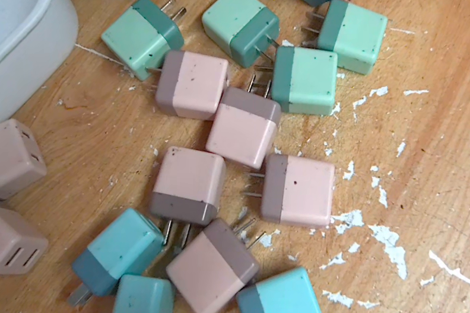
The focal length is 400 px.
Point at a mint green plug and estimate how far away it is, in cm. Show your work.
Position in the image: (305, 67)
Endpoints: (301, 113), (306, 48)
Span in pixels = √((306 − 301)² + (113 − 48)²) = 65 px
Real span ≈ 4.4 cm
Depth = focal length × real span / span in pixels = 400 × 4.4 / 65 = 27.1 cm
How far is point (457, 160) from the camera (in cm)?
29.1
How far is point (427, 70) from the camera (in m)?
0.314
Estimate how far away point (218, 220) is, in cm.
25.3
